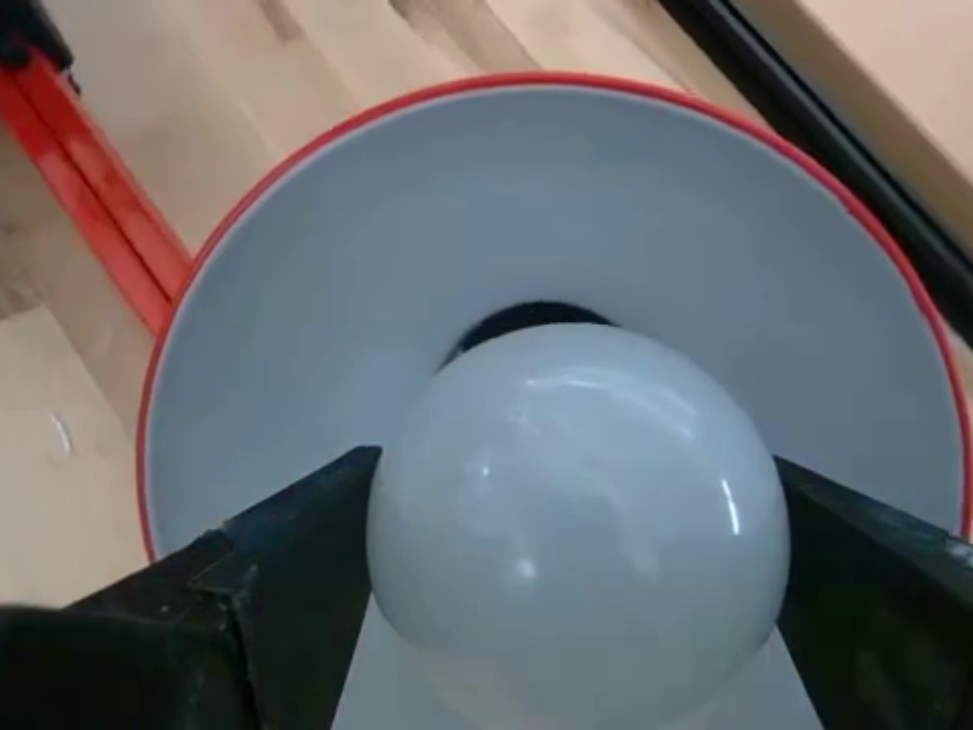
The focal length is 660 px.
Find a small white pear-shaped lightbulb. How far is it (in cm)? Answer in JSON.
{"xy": [580, 509], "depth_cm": 7.9}
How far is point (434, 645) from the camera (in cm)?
8.2
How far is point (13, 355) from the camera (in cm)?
18.9
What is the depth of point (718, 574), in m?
0.078
